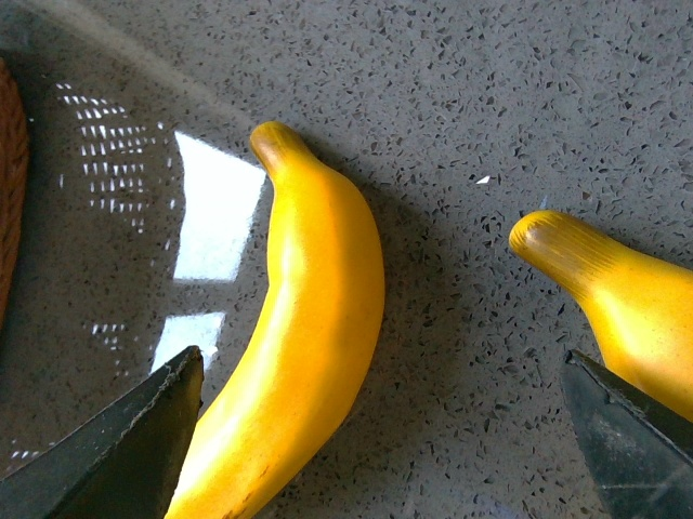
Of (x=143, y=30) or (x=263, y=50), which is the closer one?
(x=263, y=50)

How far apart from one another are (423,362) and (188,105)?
0.143 m

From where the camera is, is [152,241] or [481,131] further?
[152,241]

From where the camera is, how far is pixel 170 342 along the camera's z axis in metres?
0.182

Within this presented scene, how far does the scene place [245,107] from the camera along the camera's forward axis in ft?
0.569

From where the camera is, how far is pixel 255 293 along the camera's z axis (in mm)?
168

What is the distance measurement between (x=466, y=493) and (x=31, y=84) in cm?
27.2

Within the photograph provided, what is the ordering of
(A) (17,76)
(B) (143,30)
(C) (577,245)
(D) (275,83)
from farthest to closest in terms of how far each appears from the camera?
(A) (17,76)
(B) (143,30)
(D) (275,83)
(C) (577,245)

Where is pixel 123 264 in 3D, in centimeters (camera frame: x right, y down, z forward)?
(-10.0, 0.0, 19.2)

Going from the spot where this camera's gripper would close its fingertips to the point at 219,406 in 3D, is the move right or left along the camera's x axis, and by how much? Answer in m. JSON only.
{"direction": "left", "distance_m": 0.046}

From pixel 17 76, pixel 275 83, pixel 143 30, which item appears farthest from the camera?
pixel 17 76

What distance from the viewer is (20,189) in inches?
8.17

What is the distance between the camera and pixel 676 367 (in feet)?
0.309

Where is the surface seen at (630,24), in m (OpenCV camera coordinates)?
(0.085, -0.072, 0.128)

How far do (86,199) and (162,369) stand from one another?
0.501ft

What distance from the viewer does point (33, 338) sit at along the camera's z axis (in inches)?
8.30

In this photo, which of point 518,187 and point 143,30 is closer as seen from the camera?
point 518,187

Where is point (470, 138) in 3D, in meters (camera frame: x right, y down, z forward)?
(0.041, -0.042, 0.142)

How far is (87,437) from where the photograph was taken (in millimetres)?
68

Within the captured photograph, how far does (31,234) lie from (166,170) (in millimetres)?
88

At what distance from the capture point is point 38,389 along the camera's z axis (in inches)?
8.19

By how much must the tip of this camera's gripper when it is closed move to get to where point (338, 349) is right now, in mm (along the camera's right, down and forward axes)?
(-10, 1, 20)

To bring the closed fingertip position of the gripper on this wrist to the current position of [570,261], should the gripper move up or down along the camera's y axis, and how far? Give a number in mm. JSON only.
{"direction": "up", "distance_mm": 23}

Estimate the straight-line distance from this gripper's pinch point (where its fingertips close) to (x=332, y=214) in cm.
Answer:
4.8

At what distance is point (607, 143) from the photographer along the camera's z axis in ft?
0.420

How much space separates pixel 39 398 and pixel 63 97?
0.485 ft

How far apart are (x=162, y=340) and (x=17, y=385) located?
0.312ft
